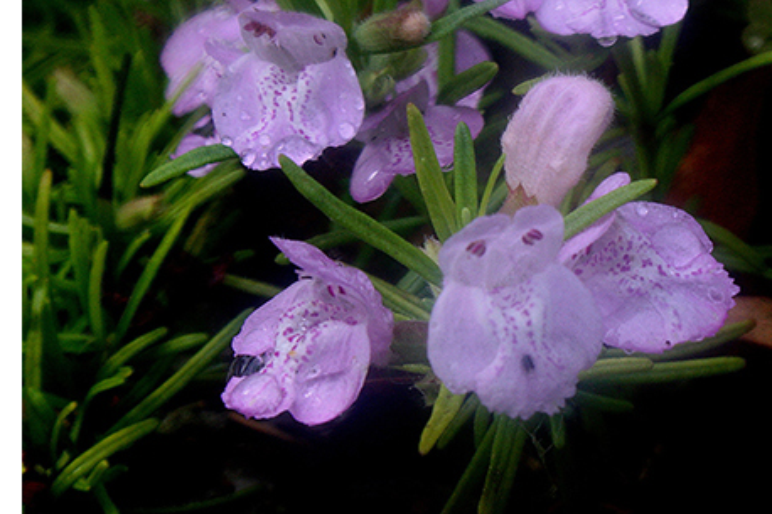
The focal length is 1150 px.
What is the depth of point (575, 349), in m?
0.087
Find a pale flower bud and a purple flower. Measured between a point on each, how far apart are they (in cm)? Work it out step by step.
Pale flower bud: pixel (553, 137), depth ~ 9.8 cm
Purple flower: pixel (513, 315), depth ~ 8.8 cm
Gap in the image plane ~ 1.5 cm
Depth gap = 9.8 - 8.8 = 1.0 cm
Straight-line distance = sqrt(gap in the image plane**2 + depth gap**2) = sqrt(1.5**2 + 1.0**2) = 1.8 cm
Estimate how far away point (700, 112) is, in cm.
13.0
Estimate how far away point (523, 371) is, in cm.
8.6
